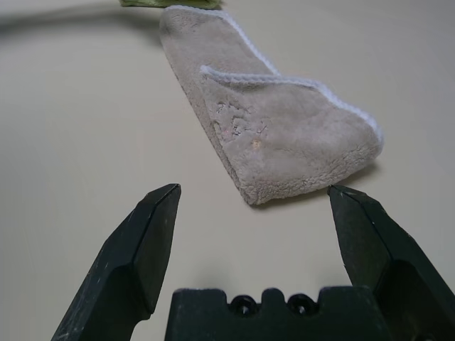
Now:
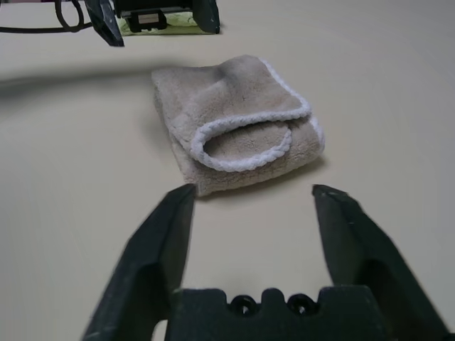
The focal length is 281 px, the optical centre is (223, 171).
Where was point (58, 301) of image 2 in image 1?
hidden
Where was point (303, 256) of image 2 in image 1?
[323, 251]
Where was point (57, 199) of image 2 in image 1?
[68, 190]
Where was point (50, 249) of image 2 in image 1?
[66, 243]
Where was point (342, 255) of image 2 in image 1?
on the gripper
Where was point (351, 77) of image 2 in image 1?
[361, 64]
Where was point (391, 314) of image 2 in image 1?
on the gripper
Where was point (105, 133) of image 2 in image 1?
[114, 119]
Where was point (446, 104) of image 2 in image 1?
out of view
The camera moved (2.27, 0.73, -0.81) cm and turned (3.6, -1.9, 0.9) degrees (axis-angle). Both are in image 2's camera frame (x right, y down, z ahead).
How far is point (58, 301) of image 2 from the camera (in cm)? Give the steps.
Match in image 1: hidden, so can't triangulate
Estimated depth ≈ 16.8 cm
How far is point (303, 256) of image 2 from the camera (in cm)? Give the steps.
Match in image 1: (323, 251)
Lens distortion: small
Without the rotation = (323, 251) rotated by (-3.6, 1.9, -0.9) degrees = (337, 270)
Parallax in x = 337 − 303 = 34 px
Pixels from centre = 337 − 223 = 114 px
Depth = (focal length × move right − pixels from centre × move ahead) ÷ parallax = (281 × 2.27 − 114 × (-0.81)) ÷ 34 = (637.87 − (-92.34)) ÷ 34 = 730.21 ÷ 34 = 21.5 cm
